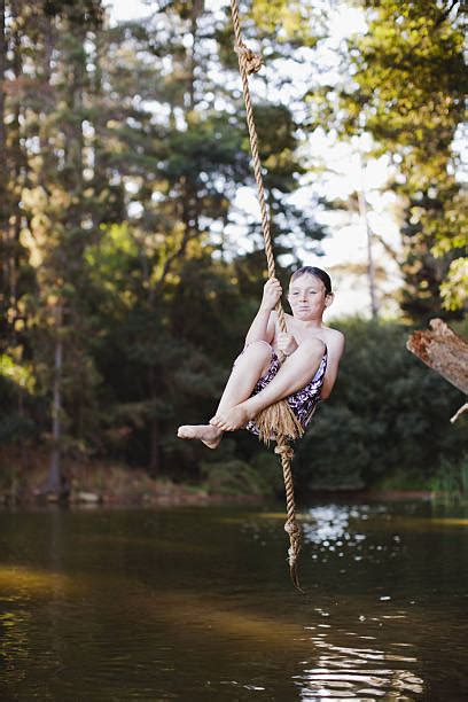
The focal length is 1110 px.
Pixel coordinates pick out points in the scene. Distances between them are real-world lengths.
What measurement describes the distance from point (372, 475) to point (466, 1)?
1894 centimetres

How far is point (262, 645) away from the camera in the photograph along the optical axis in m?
7.00

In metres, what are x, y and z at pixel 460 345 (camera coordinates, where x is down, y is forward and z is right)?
(-0.03, 7.26, 1.48)

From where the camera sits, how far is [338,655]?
6.68 metres

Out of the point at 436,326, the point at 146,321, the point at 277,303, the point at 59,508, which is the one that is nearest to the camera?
the point at 277,303

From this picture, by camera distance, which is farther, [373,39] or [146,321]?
[146,321]

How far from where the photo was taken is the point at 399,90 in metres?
13.0

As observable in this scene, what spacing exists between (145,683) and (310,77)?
387 inches

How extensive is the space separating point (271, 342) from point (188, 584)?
4.87 metres

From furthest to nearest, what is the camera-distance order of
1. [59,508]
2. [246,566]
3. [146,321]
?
[146,321] > [59,508] > [246,566]

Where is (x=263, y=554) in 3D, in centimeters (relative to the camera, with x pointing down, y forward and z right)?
(231, 1255, 33)

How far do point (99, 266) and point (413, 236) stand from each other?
28.1ft

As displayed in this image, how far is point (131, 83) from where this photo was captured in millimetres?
28438

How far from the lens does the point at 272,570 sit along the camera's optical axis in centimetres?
1102

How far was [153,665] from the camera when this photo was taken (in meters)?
6.32

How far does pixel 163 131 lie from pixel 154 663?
23600 millimetres

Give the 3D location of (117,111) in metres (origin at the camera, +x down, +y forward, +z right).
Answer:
(-5.99, 27.77, -2.92)

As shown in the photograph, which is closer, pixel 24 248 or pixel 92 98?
pixel 24 248

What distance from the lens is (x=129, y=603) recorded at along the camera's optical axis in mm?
8703

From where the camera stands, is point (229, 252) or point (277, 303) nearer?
point (277, 303)

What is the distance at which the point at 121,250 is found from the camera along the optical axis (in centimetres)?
2844

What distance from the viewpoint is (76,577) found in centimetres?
1023

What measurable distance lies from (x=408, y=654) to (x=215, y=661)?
121 centimetres
